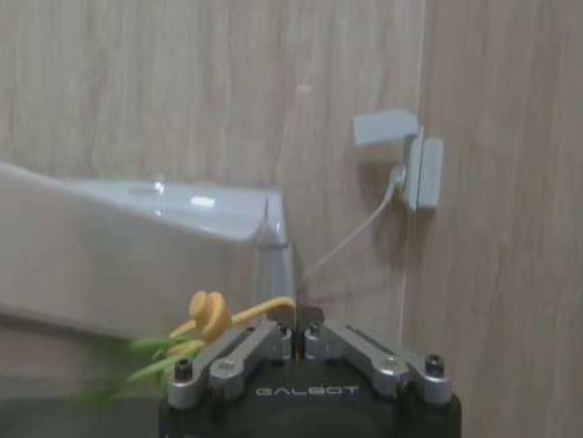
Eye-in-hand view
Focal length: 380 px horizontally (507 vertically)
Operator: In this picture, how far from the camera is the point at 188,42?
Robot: 72.3 cm
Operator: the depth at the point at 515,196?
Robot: 41.2 cm
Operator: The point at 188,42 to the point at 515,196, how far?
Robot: 59.9 cm
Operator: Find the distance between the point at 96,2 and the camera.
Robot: 71.7 cm
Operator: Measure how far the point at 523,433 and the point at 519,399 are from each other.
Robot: 2.4 cm
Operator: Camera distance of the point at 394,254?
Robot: 75.8 cm
